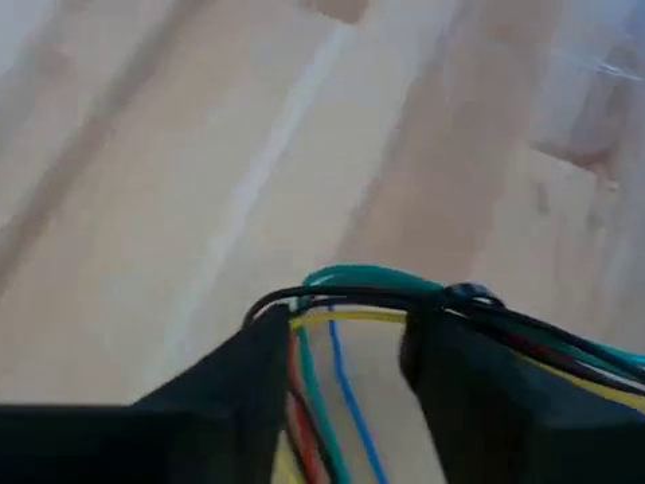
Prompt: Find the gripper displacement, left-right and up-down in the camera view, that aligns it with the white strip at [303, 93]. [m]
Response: Move 0.01 m to the left and 0.05 m up to align with the white strip at [303, 93].

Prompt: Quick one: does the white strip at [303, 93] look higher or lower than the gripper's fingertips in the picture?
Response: The white strip at [303, 93] is higher in the picture.

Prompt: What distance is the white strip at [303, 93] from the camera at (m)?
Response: About 0.19 m.

